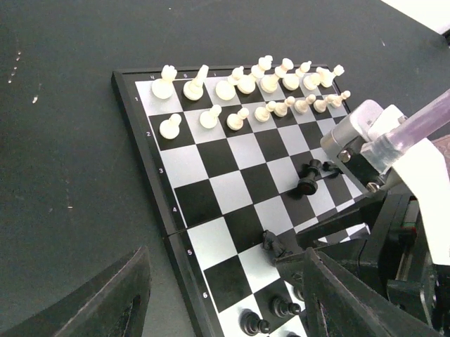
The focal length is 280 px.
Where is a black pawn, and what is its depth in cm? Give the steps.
Pixel: (254, 326)
Edges: (240, 324), (269, 324)
Apparent span = 269 - 240 = 29 px
True span ≈ 2.0 cm
Depth = focal length * true span / apparent span = 280 * 2.0 / 29 = 19.3 cm
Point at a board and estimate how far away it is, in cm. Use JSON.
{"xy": [222, 184], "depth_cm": 23.1}
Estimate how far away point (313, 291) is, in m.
0.09
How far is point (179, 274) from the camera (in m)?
0.20
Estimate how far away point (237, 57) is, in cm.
31.6
